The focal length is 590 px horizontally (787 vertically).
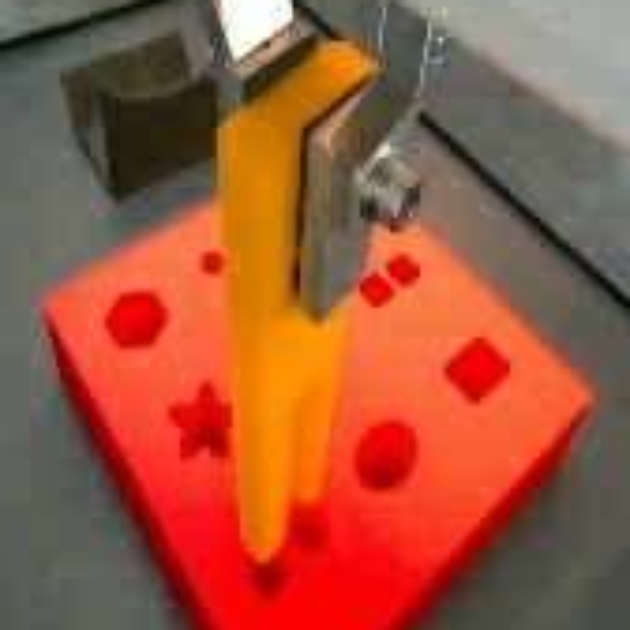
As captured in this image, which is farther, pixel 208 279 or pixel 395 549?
pixel 208 279

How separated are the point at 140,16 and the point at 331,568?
54.4 cm

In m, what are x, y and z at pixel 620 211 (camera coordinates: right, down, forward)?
(0.232, -0.058, 0.475)

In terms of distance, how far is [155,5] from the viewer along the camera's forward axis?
66.5 cm

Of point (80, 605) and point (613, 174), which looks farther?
point (613, 174)

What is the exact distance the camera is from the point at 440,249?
39.8cm

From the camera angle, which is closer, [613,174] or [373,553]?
[373,553]

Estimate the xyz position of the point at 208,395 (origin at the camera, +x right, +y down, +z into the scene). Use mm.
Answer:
(-58, 33, 316)

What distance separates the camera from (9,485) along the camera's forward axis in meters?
0.32

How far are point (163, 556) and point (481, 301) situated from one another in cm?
22.1

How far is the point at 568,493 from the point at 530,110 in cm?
26.7

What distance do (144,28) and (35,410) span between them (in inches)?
15.54

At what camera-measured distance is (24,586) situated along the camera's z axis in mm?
290

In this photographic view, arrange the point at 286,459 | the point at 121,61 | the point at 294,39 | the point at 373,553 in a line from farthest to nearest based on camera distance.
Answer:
the point at 121,61
the point at 373,553
the point at 286,459
the point at 294,39

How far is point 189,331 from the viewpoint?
0.33 meters

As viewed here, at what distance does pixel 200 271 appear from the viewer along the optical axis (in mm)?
362

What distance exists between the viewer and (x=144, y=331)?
1.183 ft

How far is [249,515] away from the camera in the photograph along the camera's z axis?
19.8 centimetres

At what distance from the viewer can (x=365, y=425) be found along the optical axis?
312 mm

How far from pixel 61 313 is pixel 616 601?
334 millimetres

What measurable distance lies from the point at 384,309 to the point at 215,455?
127 millimetres

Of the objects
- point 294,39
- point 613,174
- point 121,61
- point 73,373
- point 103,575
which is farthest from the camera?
point 121,61

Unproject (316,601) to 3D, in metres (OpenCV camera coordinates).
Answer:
(0.001, 0.096, 0.256)
